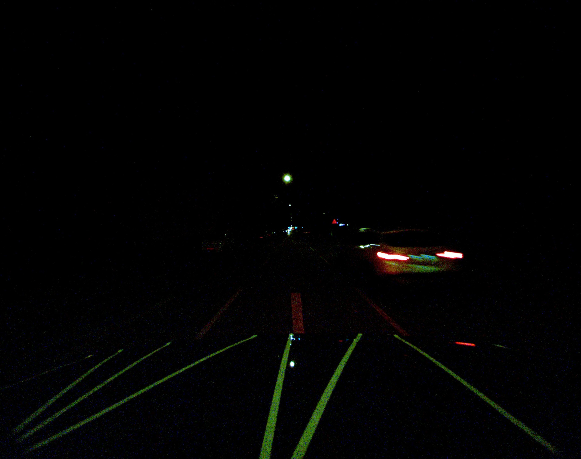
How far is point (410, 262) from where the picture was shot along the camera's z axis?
11.1ft

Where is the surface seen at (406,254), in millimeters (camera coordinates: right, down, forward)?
(2001, 389, 3543)

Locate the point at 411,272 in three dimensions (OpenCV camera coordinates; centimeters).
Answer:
(197, 67, 335)

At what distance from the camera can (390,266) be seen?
3808 mm

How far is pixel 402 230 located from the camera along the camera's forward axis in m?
12.4

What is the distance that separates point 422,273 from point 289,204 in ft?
171

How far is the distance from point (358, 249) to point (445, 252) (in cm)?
231

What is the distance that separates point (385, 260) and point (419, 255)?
2.48ft

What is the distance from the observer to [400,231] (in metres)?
12.6

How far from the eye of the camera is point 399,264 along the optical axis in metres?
3.56

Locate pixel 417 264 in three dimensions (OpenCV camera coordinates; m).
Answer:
(2.04, 0.52, 3.29)

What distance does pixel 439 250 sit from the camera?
363 centimetres

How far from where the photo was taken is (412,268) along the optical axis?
3385 mm

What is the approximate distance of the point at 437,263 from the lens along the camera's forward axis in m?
3.20

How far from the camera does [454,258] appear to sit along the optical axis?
129 inches
